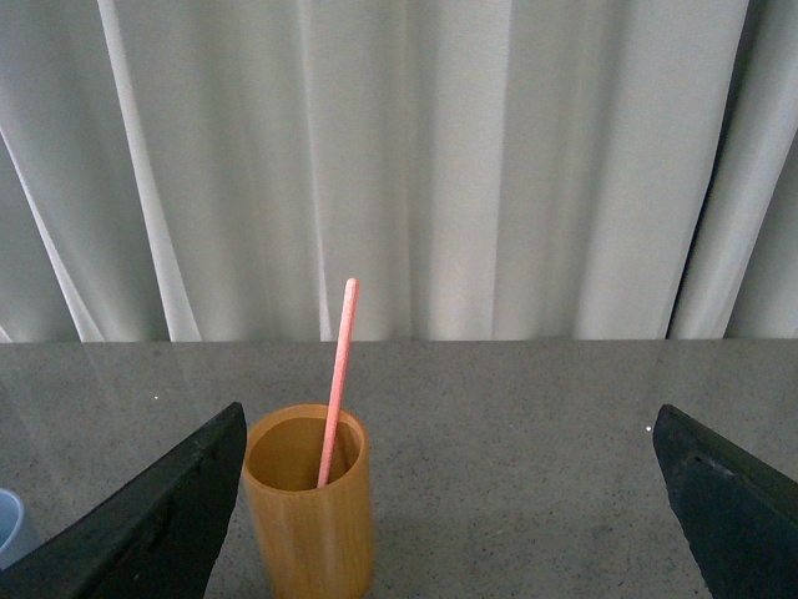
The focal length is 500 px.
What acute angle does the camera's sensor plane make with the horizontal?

about 61°

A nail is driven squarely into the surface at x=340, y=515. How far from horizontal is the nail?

about 0°

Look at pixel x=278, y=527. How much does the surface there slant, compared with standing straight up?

about 0°

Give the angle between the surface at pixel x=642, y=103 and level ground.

about 88°

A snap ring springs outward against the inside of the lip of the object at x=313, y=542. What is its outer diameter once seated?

about 7 cm

